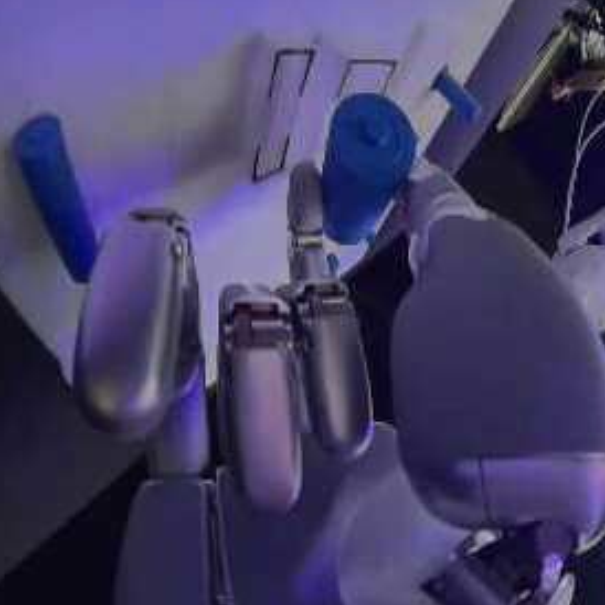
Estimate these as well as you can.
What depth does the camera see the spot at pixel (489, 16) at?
172 mm
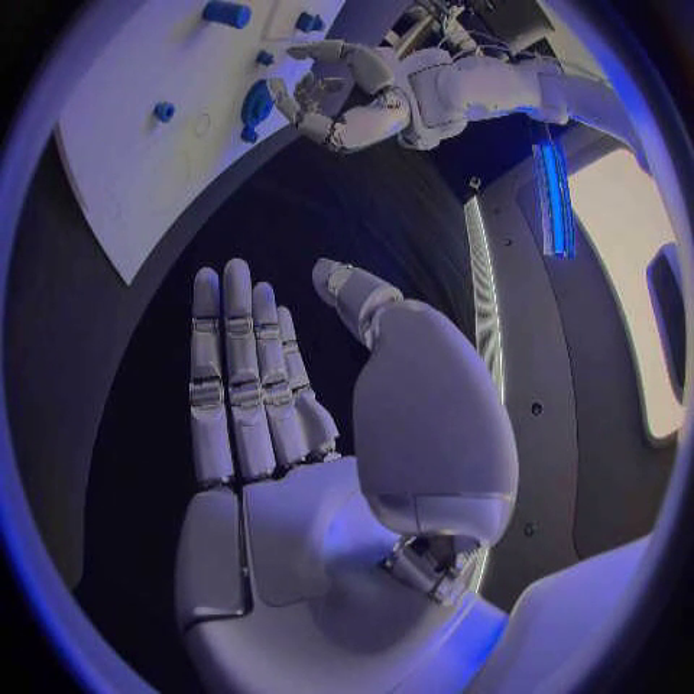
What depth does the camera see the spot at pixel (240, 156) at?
238 mm
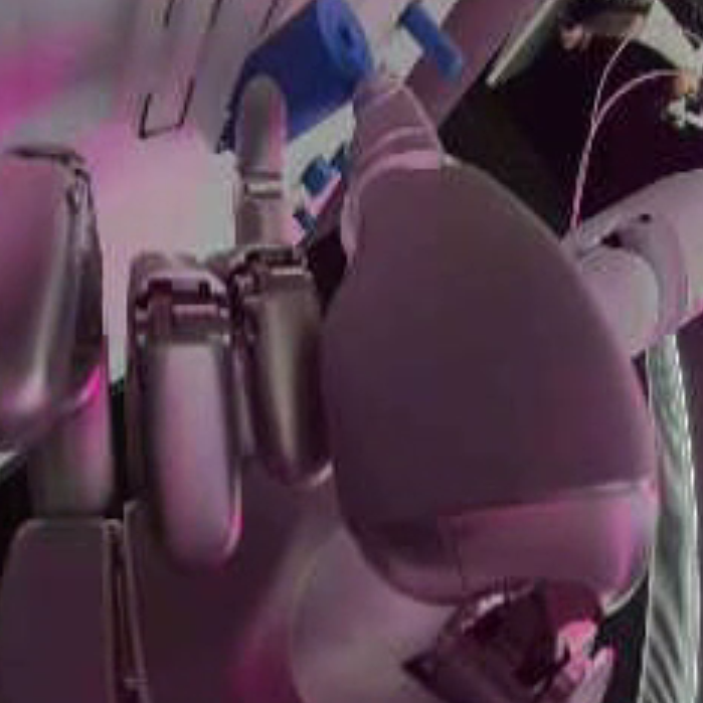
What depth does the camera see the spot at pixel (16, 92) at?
74 mm
